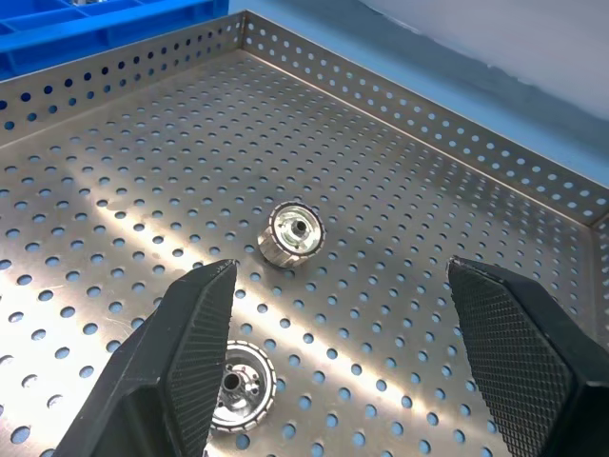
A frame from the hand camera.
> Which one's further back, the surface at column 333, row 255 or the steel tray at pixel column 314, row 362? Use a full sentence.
Measured from the camera, the farther of the surface at column 333, row 255 and the steel tray at pixel column 314, row 362 is the surface at column 333, row 255.
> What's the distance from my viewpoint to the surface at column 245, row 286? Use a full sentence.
Seen from the camera, the surface at column 245, row 286 lies at a depth of 0.237 metres.
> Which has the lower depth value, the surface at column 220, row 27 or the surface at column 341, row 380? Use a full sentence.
Between the surface at column 220, row 27 and the surface at column 341, row 380, the one more in the foreground is the surface at column 341, row 380.
